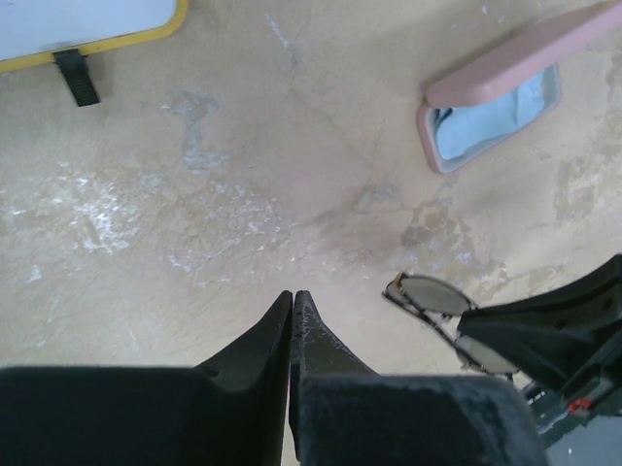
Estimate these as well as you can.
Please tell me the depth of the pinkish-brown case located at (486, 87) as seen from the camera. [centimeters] 28.1 centimeters
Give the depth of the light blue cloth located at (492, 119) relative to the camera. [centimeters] 36.1 centimeters
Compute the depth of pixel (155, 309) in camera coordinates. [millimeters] 289 millimeters
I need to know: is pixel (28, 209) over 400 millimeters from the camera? No
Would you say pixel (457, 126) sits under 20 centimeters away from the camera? No
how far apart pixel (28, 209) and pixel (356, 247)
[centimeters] 24.7 centimeters
